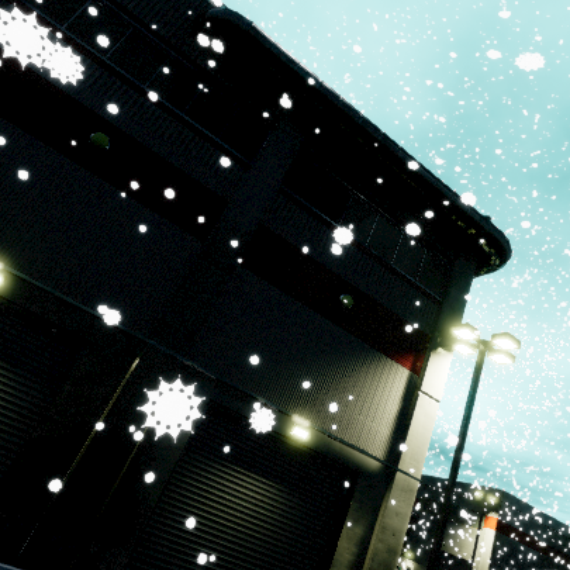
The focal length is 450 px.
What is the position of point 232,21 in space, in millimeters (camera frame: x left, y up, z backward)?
(1382, 7412, -12913)

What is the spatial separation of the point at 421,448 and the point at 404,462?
78 cm

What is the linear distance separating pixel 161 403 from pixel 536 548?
167ft

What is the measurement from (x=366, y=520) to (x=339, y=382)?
3.89 m

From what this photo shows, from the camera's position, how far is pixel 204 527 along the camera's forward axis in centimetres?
1112

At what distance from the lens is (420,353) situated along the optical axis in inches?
578

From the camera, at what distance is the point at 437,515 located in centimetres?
4437

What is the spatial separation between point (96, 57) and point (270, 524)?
13.0m

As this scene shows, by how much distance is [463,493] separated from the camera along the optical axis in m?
42.8

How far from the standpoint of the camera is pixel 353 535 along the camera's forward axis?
12.3 metres

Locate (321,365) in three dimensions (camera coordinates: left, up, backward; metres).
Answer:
(-1.14, -2.35, -13.05)

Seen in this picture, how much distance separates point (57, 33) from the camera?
38.8ft

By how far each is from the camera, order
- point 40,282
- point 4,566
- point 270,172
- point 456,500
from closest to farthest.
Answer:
1. point 4,566
2. point 40,282
3. point 270,172
4. point 456,500

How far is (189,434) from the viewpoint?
36.5 ft

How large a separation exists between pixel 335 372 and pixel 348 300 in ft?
7.26

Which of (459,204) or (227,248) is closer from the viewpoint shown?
(227,248)

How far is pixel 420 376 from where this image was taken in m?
14.4

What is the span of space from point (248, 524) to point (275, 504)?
0.82m

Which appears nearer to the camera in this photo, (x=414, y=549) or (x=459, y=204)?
(x=459, y=204)

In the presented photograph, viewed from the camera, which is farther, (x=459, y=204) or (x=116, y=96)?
(x=459, y=204)

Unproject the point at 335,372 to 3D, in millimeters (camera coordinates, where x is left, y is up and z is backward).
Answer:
(-1571, -2589, -13186)

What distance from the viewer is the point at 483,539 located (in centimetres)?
3849

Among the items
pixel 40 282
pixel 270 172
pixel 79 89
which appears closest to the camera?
pixel 40 282
